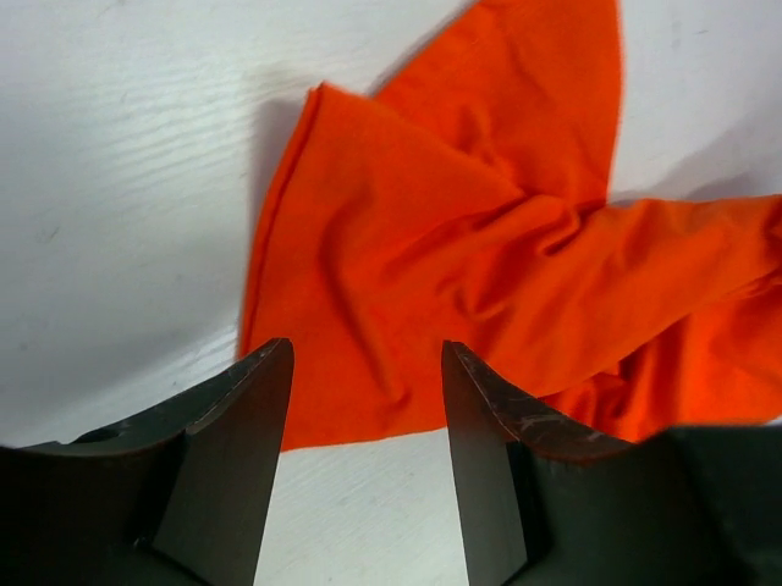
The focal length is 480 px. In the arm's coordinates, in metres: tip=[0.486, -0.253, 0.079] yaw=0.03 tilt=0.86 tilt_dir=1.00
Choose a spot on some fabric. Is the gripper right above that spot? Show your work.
Fabric: pixel (435, 213)
Going straight down, the gripper lands at: (295, 315)
Offset right in the image ≈ 0.059 m
Offset up in the image ≈ 0.040 m
Image right, in the arm's axes = (cos(yaw), sin(yaw)) = (cos(0.03), sin(0.03)) = (1.000, 0.030)
Image up, in the arm's axes = (-sin(yaw), cos(yaw)) = (-0.030, 1.000)
Move = offset right × image right + offset up × image up = 0.059 × (1.000, 0.030) + 0.040 × (-0.030, 1.000) = (0.058, 0.042) m
New position = tip + move = (0.486, -0.253) + (0.058, 0.042) = (0.544, -0.211) m
Distance to move = √(0.058² + 0.042²) = 0.072 m
Lined up (within 0.02 m)? 0.072 ≥ 0.02, so no
